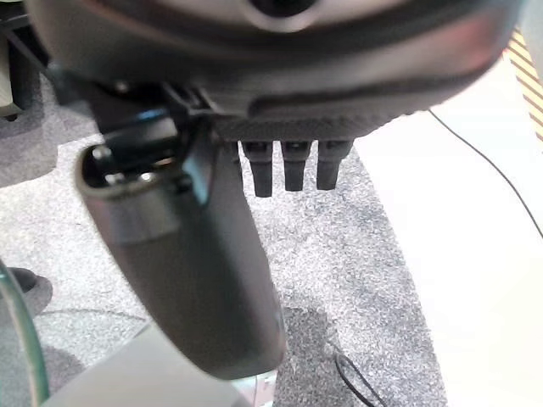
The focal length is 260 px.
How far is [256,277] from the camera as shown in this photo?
8.0cm

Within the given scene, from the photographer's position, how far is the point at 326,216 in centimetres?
51.4

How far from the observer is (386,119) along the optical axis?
0.068m

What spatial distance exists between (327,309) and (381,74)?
1.556ft

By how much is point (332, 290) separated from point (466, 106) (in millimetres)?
555

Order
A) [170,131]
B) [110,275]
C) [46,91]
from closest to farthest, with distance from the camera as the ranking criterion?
[170,131] < [110,275] < [46,91]

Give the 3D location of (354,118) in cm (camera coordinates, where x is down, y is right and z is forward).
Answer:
(-2.5, 2.3, 6.7)

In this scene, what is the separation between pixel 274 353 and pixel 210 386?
61mm

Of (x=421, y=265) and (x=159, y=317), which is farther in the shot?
(x=421, y=265)

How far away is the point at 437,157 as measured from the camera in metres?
0.563

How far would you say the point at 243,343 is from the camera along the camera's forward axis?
0.266 feet

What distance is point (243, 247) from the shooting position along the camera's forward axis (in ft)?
0.237

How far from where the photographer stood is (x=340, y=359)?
447 millimetres

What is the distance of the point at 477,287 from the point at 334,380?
0.332 m

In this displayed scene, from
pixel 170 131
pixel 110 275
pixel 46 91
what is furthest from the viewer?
pixel 46 91

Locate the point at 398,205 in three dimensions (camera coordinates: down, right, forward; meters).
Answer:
(-0.014, 0.271, 0.527)

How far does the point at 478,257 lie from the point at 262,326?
603 millimetres

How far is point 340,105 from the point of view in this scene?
58mm

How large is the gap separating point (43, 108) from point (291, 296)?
0.644 meters

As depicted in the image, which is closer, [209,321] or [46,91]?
[209,321]

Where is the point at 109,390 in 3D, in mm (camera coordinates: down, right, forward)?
(85, -75, 120)

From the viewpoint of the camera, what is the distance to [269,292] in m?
0.088

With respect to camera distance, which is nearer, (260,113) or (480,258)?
(260,113)
